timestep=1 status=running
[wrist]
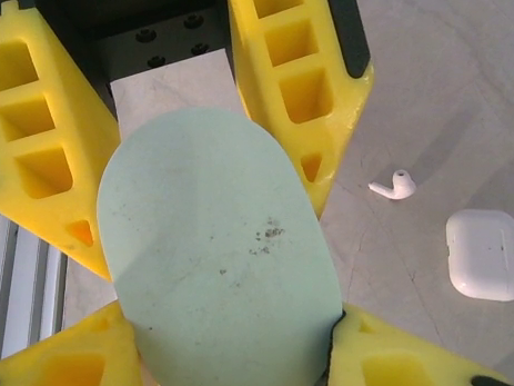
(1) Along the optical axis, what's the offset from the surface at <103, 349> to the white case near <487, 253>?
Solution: about 8.7 inches
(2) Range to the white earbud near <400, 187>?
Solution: about 12.7 inches
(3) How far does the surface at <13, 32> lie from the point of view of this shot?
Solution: about 3.4 inches
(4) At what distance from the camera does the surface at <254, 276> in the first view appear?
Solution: about 3.2 inches
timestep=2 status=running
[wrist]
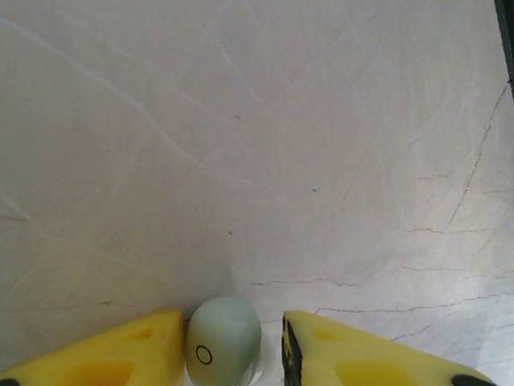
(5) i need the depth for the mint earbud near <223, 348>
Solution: about 3.4 inches
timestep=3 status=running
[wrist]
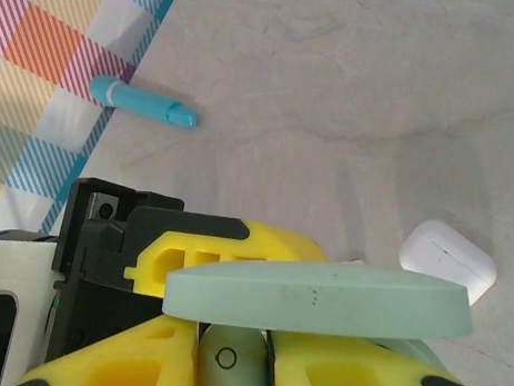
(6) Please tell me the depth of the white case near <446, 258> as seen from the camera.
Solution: about 12.1 inches
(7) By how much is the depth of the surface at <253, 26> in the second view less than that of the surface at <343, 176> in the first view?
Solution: 10.4 inches
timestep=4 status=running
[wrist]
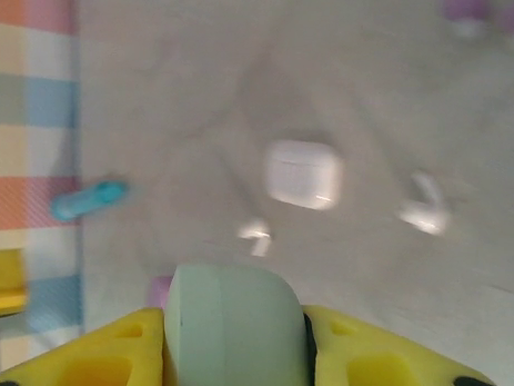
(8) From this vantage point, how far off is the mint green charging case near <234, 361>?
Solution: about 2.8 inches
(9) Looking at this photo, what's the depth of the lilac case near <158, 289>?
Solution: about 18.0 inches
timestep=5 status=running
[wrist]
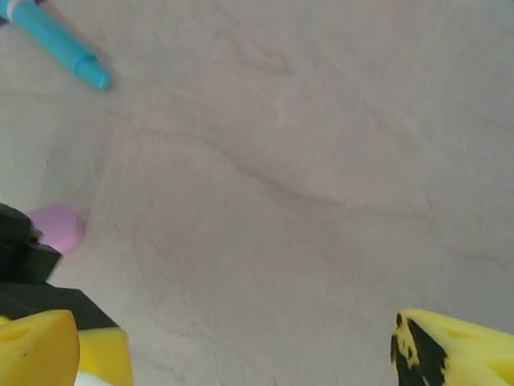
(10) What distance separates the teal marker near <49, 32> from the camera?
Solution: about 18.4 inches
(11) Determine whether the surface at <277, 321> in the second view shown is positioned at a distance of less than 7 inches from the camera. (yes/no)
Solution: yes
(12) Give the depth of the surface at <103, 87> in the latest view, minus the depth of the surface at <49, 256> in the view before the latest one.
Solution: -10.9 inches
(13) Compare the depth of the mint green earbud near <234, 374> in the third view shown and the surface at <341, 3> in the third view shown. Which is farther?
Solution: the surface at <341, 3> in the third view shown
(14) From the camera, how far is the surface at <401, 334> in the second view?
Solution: about 5.8 inches
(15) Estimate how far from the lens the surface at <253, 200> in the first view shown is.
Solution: about 3.2 inches
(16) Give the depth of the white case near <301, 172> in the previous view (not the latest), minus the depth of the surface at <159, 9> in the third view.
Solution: -16.0 inches
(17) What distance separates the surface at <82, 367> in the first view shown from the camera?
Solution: about 2.8 inches
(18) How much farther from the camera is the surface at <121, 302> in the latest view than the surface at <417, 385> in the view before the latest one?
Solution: 11.5 inches
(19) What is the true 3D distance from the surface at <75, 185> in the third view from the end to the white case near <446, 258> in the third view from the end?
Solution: about 10.0 inches
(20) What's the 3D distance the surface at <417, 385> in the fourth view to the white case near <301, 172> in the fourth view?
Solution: about 9.1 inches
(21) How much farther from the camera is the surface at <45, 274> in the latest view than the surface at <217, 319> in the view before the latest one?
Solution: 4.1 inches
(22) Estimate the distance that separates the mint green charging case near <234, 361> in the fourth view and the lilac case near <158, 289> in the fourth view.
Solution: about 15.9 inches
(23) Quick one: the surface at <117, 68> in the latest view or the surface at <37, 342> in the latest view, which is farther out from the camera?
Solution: the surface at <117, 68> in the latest view
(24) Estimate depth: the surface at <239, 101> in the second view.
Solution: about 3.3 inches
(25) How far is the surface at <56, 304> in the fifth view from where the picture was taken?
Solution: about 5.8 inches
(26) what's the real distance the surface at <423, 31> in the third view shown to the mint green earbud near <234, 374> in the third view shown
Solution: about 15.0 inches
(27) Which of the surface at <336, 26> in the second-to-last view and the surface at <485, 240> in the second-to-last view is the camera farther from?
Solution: the surface at <336, 26> in the second-to-last view
